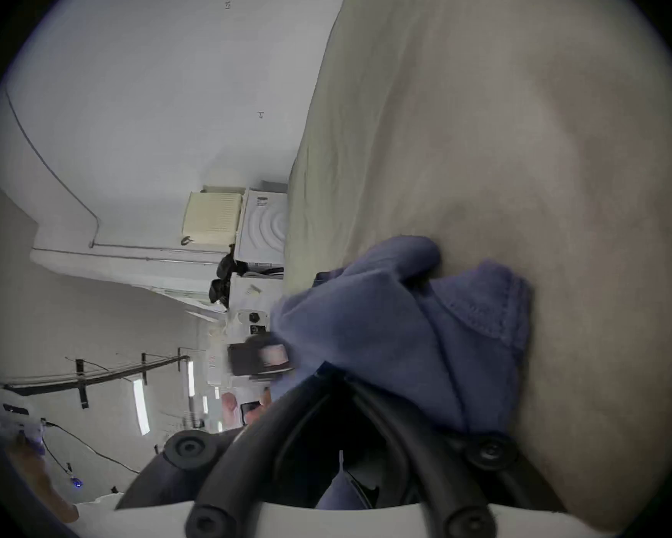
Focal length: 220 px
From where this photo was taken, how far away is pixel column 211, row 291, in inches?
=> 50.6 inches
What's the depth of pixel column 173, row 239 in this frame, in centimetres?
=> 198.0 centimetres
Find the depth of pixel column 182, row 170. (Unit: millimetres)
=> 1287 millimetres
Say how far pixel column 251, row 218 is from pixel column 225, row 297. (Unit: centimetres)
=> 54.6 centimetres
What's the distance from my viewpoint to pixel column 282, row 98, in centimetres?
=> 86.4 centimetres
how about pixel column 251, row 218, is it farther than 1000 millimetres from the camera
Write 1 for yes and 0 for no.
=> 1
